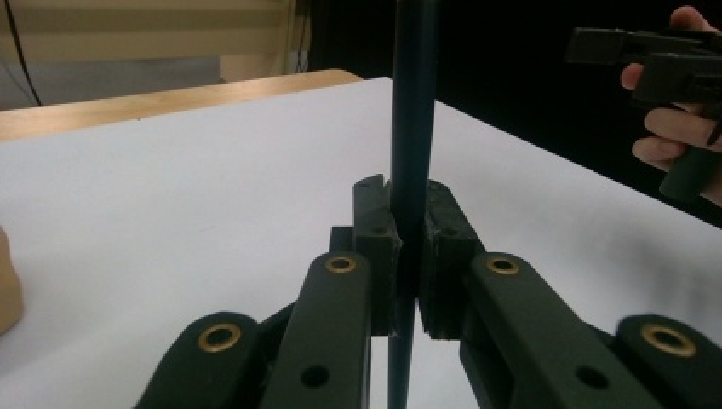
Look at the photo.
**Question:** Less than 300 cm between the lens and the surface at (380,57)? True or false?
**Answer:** True.

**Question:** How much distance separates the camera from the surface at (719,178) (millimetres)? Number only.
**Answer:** 265

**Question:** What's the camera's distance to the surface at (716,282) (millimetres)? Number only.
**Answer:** 322

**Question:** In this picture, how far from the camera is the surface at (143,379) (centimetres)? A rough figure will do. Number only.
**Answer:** 17

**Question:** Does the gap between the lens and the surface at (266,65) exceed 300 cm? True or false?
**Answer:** False.

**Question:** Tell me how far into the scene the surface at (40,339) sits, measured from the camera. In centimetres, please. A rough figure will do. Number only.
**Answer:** 17

